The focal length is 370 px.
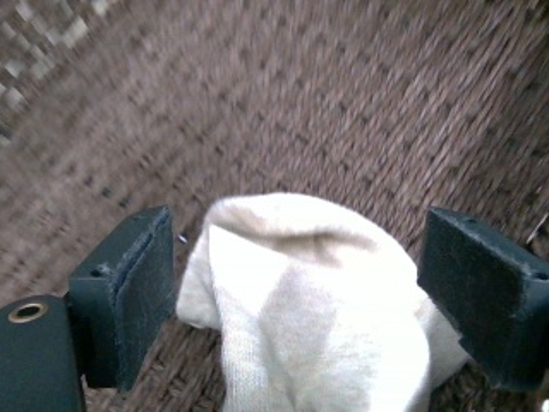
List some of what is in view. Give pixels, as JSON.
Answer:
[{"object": "white sock", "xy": [304, 290]}]

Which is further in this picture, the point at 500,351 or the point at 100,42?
the point at 100,42

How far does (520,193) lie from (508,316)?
0.403ft

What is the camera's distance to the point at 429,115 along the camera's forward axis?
0.594 ft

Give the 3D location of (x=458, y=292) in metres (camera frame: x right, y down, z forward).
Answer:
(0.043, 0.020, 0.087)

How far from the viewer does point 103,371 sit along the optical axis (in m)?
0.068

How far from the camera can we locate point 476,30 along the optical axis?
19.0 cm

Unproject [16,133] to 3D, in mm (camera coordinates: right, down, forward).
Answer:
(-134, -38, 188)

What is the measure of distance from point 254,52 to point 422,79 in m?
0.086

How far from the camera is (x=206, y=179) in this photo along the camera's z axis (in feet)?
0.592

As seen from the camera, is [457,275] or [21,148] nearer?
[457,275]

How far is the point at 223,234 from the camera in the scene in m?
0.165

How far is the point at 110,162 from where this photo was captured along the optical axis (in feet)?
0.603

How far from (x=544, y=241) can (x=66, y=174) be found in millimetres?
225

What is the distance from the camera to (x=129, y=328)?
72mm

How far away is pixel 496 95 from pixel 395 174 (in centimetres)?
6.5

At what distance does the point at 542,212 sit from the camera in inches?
6.67

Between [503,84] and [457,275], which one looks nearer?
[457,275]
